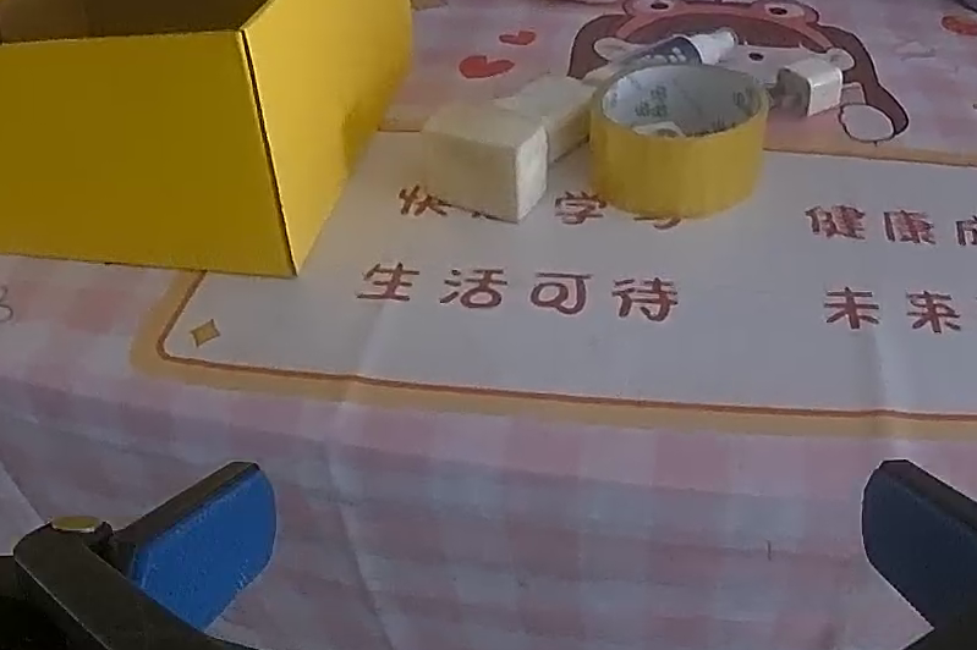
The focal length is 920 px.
Swinging the camera left or right: which one points it more away from the box near (137, 87)?
=> right
If you faced the camera, which of your ears, right or left, would be nearer to the box near (137, 87)?
=> right
